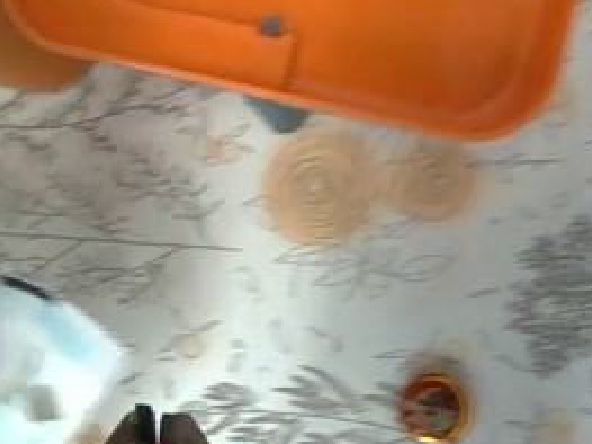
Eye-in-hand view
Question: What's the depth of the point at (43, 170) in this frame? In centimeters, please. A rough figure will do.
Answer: about 39 centimeters

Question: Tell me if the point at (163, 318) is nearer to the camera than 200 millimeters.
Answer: no

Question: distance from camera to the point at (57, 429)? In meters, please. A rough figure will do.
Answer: about 0.25 meters

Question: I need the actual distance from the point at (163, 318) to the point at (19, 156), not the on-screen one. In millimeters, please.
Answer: about 91 millimeters

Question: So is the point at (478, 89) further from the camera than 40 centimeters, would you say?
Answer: no

